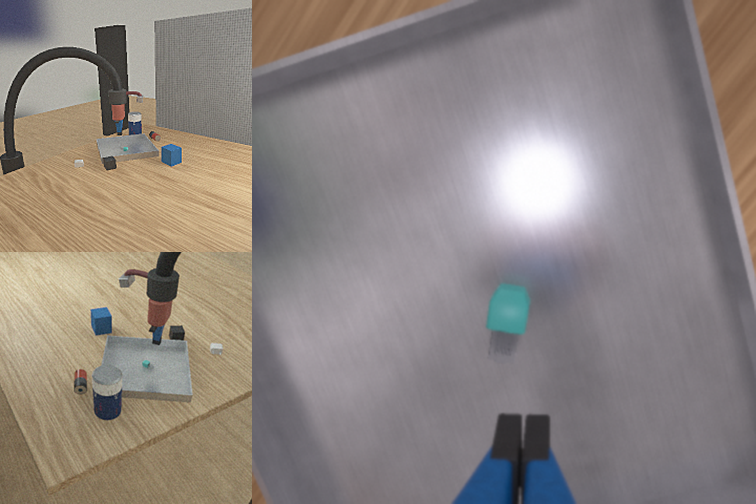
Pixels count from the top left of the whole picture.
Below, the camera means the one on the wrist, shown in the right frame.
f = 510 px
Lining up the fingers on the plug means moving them 1cm to the left and 2cm up.
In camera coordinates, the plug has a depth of 22cm.
